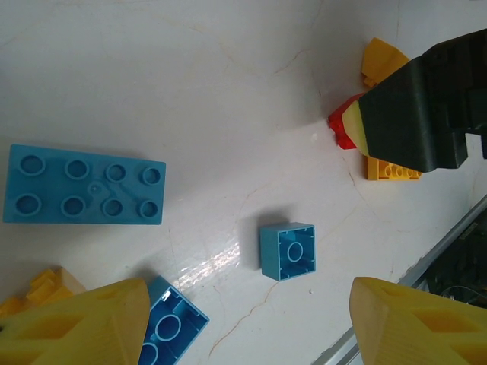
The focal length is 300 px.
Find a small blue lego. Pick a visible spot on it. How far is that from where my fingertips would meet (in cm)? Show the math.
Where the fingertips would meet: at (248, 293), depth ≈ 9.4 cm
Small blue lego: at (288, 249), depth ≈ 18.9 cm
Forward = object depth - fingertip depth = 18.9 - 9.4 = 9.5 cm
Right of the fingertips ≈ 2.6 cm
Down from the fingertips ≈ 0.8 cm
Straight-line distance = √(forward² + right² + down²) = √(9.5² + 2.6² + 0.8²) = 9.9 cm
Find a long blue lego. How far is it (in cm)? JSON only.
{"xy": [81, 185], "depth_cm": 13.0}
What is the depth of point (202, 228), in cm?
18.1
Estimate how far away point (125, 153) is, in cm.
15.8
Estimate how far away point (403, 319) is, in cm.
6.5
